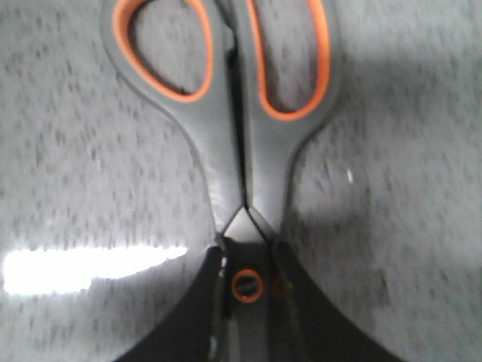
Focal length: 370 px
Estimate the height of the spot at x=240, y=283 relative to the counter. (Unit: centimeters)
1.9

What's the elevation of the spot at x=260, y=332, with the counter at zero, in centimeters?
1.7

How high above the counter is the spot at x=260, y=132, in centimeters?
1.6

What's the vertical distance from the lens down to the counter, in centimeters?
13.2

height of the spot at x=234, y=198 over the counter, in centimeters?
1.7

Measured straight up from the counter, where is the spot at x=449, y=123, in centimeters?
0.0

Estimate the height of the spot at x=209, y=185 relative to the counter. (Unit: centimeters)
1.7

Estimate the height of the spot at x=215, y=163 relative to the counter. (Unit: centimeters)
1.7

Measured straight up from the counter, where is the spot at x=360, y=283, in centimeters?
0.0

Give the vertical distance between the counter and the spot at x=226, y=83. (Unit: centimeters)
1.5

